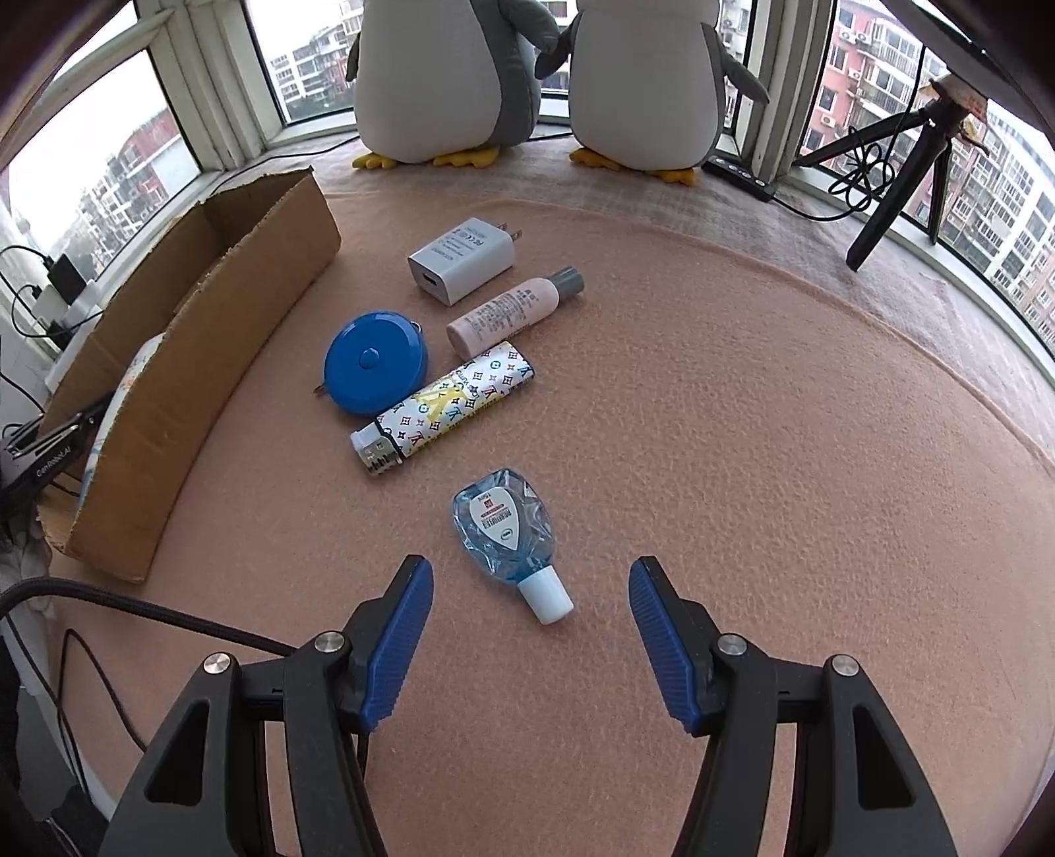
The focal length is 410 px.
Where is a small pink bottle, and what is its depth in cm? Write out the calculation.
Position in the image: (529, 302)
Edge pixels: (506, 291), (526, 327)
Size in the image = √((526 - 506)² + (327 - 291)²) = 41 px
Real size ≈ 1.9 cm
Distance = focal length · real size / size in the image = 410 · 1.9 / 41 = 19.0 cm
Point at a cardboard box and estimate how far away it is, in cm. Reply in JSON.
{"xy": [229, 269], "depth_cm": 14.8}
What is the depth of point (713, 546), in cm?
14.4
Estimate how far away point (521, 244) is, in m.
0.22
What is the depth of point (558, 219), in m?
0.23
